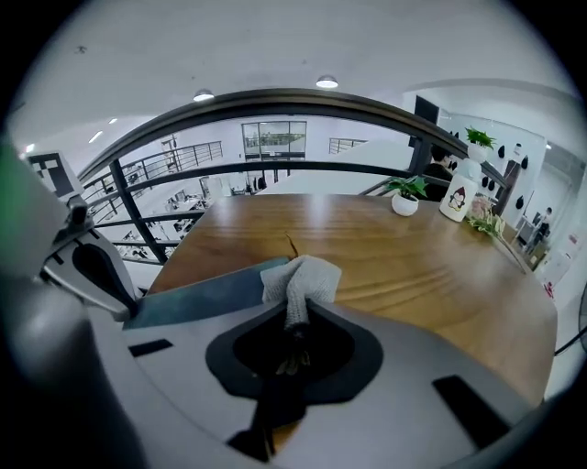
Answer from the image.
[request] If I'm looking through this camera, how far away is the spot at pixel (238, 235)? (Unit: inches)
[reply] 8 inches
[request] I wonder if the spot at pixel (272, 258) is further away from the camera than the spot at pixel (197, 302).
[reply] yes
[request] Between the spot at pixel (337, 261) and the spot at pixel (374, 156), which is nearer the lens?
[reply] the spot at pixel (337, 261)
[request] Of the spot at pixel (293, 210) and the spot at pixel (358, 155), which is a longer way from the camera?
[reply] the spot at pixel (358, 155)
